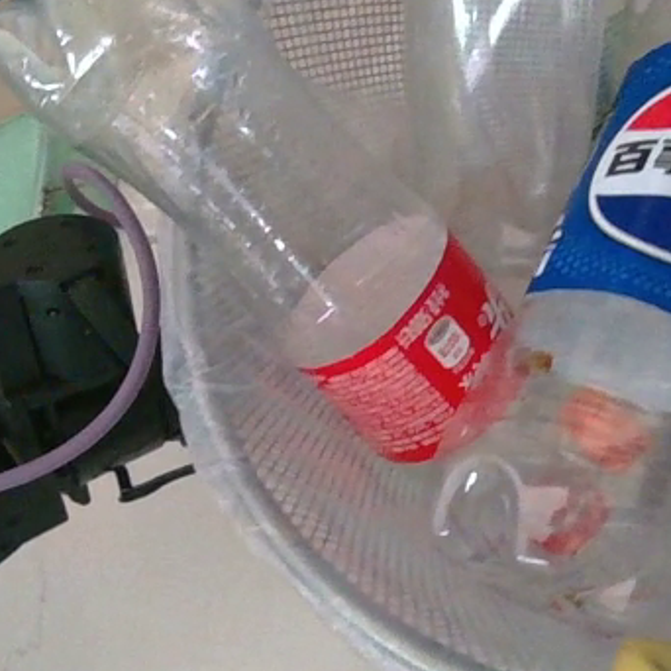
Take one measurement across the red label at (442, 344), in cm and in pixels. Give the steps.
Physical size ≈ 5.4 cm
Endpoints: (354, 424), (499, 295)
Size in pixels = √((499 - 354)² + (424 - 295)²) = 194 px
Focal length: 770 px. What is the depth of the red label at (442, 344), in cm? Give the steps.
Depth = focal length · physical size / size in pixels = 770 · 5.4 / 194 = 21.4 cm
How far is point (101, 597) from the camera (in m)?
0.653
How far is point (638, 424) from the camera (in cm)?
16.7
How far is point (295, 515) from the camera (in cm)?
19.4
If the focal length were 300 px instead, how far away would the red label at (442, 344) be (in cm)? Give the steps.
Depth = focal length · physical size / size in pixels = 300 · 5.4 / 194 = 8.4 cm
